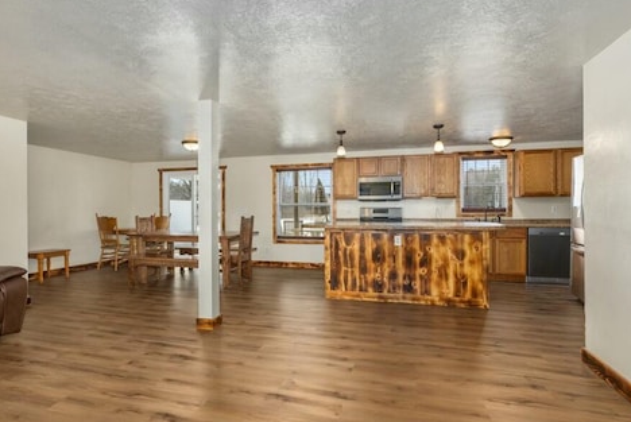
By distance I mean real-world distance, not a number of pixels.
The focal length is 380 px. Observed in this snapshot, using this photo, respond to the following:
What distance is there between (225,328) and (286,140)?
3387 mm

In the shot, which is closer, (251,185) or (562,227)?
(562,227)

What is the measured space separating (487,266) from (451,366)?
2047mm

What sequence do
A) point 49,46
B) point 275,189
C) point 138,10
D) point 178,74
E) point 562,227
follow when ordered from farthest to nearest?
point 275,189 > point 562,227 > point 178,74 > point 49,46 > point 138,10

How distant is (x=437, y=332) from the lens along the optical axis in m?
3.62

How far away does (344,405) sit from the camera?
2239mm

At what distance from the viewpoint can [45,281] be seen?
5972 millimetres

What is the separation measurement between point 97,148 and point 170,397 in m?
5.83

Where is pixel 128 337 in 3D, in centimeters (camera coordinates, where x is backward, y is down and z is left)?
(-337, 115, 169)

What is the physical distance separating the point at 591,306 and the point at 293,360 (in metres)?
2.28

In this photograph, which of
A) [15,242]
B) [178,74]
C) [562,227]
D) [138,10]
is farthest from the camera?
[562,227]

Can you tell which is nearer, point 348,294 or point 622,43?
point 622,43

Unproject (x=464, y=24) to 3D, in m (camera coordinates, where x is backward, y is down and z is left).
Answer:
(-2.35, -1.12, -0.89)

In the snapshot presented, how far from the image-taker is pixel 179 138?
227 inches

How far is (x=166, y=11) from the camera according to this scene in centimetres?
208

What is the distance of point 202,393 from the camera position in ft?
7.74

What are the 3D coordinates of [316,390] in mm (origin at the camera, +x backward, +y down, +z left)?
(-2422, 1143, 0)

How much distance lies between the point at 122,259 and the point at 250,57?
600cm

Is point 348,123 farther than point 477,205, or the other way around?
point 477,205

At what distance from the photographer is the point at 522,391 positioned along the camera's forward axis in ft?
8.06

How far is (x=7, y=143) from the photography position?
4497mm

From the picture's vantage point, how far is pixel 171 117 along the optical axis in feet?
14.9

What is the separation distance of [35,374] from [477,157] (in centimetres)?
660
